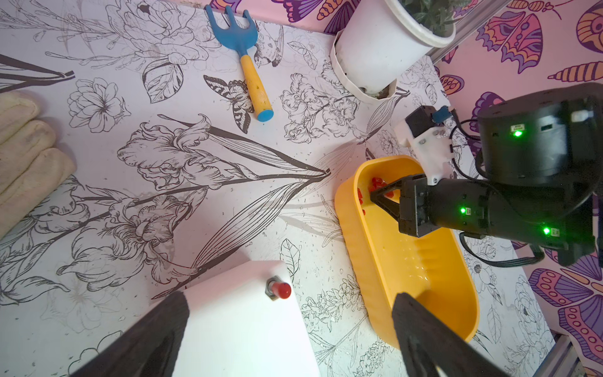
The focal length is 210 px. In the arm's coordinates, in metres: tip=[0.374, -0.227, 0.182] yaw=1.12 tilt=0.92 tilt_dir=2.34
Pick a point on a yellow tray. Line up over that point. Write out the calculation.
Yellow tray: pixel (399, 263)
Spot straight below the gripper: (256, 293)
Gap right in the picture ~ 0.267 m
Gap up in the picture ~ 0.025 m
Picture right, in the arm's axes = (cos(yaw), sin(yaw)) = (cos(1.12), sin(1.12)) = (0.436, 0.900)
Picture up, in the arm's axes = (-sin(yaw), cos(yaw)) = (-0.900, 0.436)
Move = gap right * picture right + gap up * picture up = 0.267 * (0.436, 0.900) + 0.025 * (-0.900, 0.436) = (0.094, 0.251) m
New position = tip + move = (0.374, -0.227) + (0.094, 0.251) = (0.468, 0.024) m
Length of the move = sqrt(0.094**2 + 0.251**2) = 0.268 m
Lined up already (within 0.02 m)? 0.268 >= 0.02, so no
